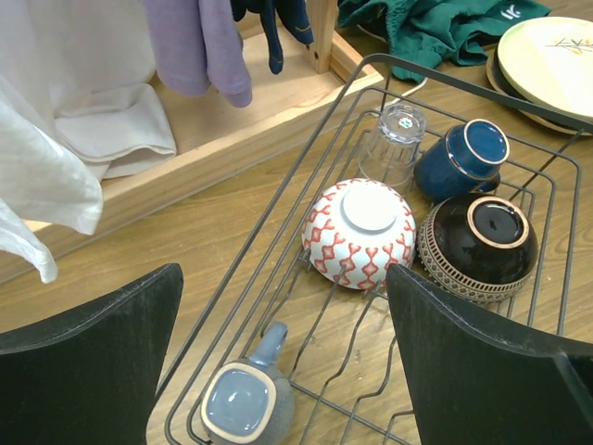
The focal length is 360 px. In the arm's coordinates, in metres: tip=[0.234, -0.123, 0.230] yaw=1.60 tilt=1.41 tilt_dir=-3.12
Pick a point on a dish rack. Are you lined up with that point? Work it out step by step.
Dish rack: pixel (340, 362)
Where the gripper would land if it went straight down: (287, 366)
Error right in the picture ≈ 0.050 m
Error up in the picture ≈ 0.004 m
Picture right, in the arm's axes = (cos(yaw), sin(yaw)) = (cos(1.60), sin(1.60)) = (-0.029, 1.000)
Picture up, in the arm's axes = (-sin(yaw), cos(yaw)) = (-1.000, -0.029)
Move = error right * picture right + error up * picture up = 0.050 * (-0.029, 1.000) + 0.004 * (-1.000, -0.029) = (-0.005, 0.050) m
Goal = tip + move = (0.234, -0.123) + (-0.005, 0.050) = (0.229, -0.073) m
Length of the move = sqrt((-0.005)^2 + 0.050^2) = 0.050 m
Lined up (within 0.02 m)? 0.050 >= 0.02, so no
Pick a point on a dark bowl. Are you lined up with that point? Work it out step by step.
Dark bowl: pixel (476, 238)
Where the gripper would land if it went straight down: (287, 366)
Error right in the picture ≈ 0.163 m
Error up in the picture ≈ 0.090 m
Picture right, in the arm's axes = (cos(yaw), sin(yaw)) = (cos(1.60), sin(1.60)) = (-0.029, 1.000)
Picture up, in the arm's axes = (-sin(yaw), cos(yaw)) = (-1.000, -0.029)
Move = error right * picture right + error up * picture up = 0.163 * (-0.029, 1.000) + 0.090 * (-1.000, -0.029) = (-0.095, 0.160) m
Goal = tip + move = (0.234, -0.123) + (-0.095, 0.160) = (0.139, 0.037) m
Length of the move = sqrt((-0.095)^2 + 0.160^2) = 0.186 m
Lined up (within 0.02 m)? 0.186 >= 0.02, so no
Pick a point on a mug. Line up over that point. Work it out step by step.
Mug: pixel (461, 164)
Where the gripper would land if it went straight down: (287, 366)
Error right in the picture ≈ 0.164 m
Error up in the picture ≈ 0.165 m
Picture right, in the arm's axes = (cos(yaw), sin(yaw)) = (cos(1.60), sin(1.60)) = (-0.029, 1.000)
Picture up, in the arm's axes = (-sin(yaw), cos(yaw)) = (-1.000, -0.029)
Move = error right * picture right + error up * picture up = 0.164 * (-0.029, 1.000) + 0.165 * (-1.000, -0.029) = (-0.170, 0.159) m
Goal = tip + move = (0.234, -0.123) + (-0.170, 0.159) = (0.064, 0.036) m
Length of the move = sqrt((-0.170)^2 + 0.159^2) = 0.233 m
Lined up to begin with (within 0.02 m)? 0.233 >= 0.02, so no
